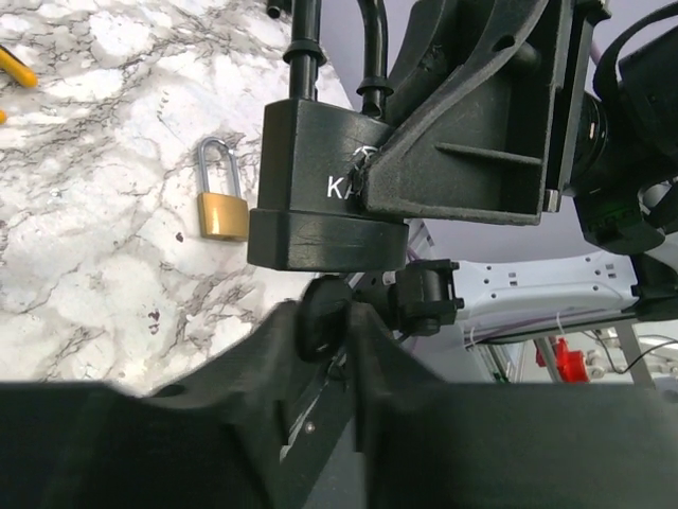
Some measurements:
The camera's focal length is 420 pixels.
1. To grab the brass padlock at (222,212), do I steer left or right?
For the brass padlock at (222,212), it's left.
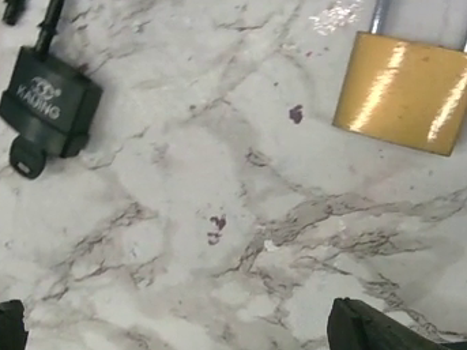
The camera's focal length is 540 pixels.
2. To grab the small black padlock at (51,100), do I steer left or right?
For the small black padlock at (51,100), it's left.
